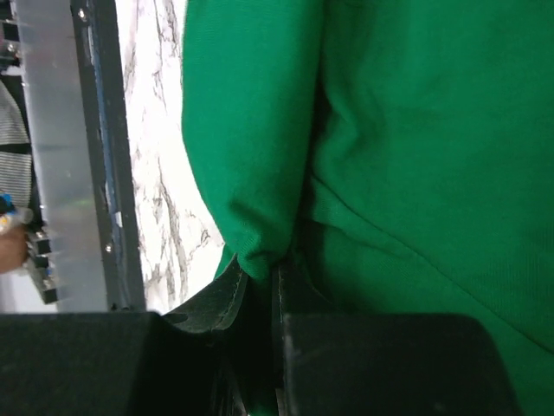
Which of the point at (445, 191) and the point at (149, 288) is at the front, depth-wise? -> point at (445, 191)
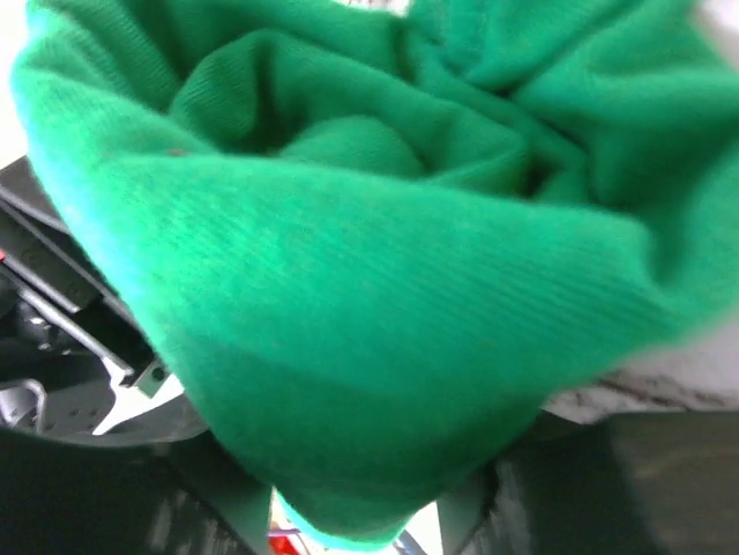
Which of the point at (68, 69) and the point at (303, 111) is at the front, depth-wise? -> point at (68, 69)
